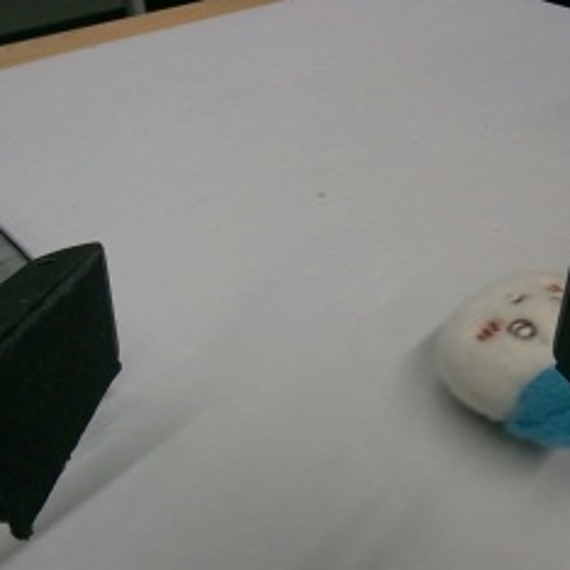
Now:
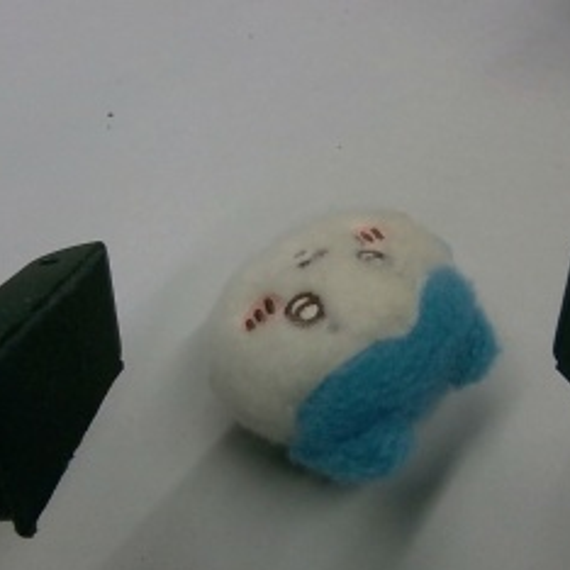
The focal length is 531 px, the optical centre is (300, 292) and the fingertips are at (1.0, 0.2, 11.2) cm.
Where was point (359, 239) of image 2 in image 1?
[550, 290]
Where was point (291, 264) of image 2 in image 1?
[506, 301]
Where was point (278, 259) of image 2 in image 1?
[494, 298]
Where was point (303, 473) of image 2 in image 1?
[512, 439]
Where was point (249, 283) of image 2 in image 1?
[476, 311]
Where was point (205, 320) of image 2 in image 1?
[432, 334]
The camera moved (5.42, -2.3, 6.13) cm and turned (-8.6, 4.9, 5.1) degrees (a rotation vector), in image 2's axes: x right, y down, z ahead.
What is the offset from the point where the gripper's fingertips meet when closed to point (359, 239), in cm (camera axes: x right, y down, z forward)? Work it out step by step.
In image 1: (550, 290)
Lens distortion: small
Corrected for the turn = (550, 290) rotated by (8.6, -4.9, -5.1) degrees = (495, 191)
Shift in x = 495 − 359 = 136 px
Pixels from centre = 495 − 300 = 195 px
Depth = (focal length × move right − pixels from centre × move ahead) / shift = (531 × 5.42 − 195 × 6.13) / 136 = (2878.02 − 1195.35) / 136 = 1682.67 / 136 = 12.4 cm
Right of the camera = (x − centre x) × depth / focal length = (359 − 300) × 12.4 / 531 = 1.4 cm
Down from the camera = (y − centre y) × depth / focal length = (239 − 292) × 12.4 / 531 = -1.2 cm
Offset = (right, down, depth) − fingertips = (1.4, -1.2, 12.4) − (1.0, 0.2, 11.2) = (0.4, -1.4, 1.2) cm
If I closed now, would that point be between the fingertips? no
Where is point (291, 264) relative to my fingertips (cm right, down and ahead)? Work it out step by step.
In image 1: (506, 301)
Lens distortion: small
Corrected for the turn = (506, 301) rotated by (8.6, -4.9, -5.1) degrees = (454, 206)
Shift in x = 454 − 291 = 163 px
Pixels from centre = 454 − 300 = 154 px
Depth = (focal length × move right − pixels from centre × move ahead) / shift = (531 × 5.42 − 154 × 6.13) / 163 = (2878.02 − 944.02) / 163 = 1934 / 163 = 11.9 cm
Right of the camera = (x − centre x) × depth / focal length = (291 − 300) × 11.9 / 531 = -0.2 cm
Down from the camera = (y − centre y) × depth / focal length = (264 − 292) × 11.9 / 531 = -0.6 cm
Offset = (right, down, depth) − fingertips = (-0.2, -0.6, 11.9) − (1.0, 0.2, 11.2) = (-1.2, -0.8, 0.7) cm
If I closed now, would that point be between the fingertips? maybe
